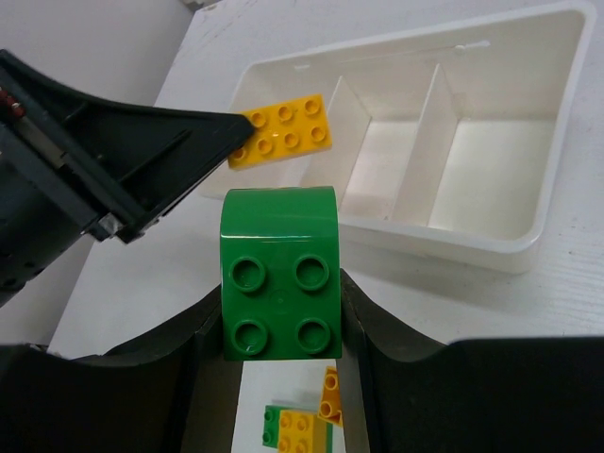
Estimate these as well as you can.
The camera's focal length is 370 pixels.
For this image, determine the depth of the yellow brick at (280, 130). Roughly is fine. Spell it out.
two hundred seventeen millimetres
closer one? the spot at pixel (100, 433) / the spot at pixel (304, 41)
the spot at pixel (100, 433)
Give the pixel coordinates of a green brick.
(280, 274)
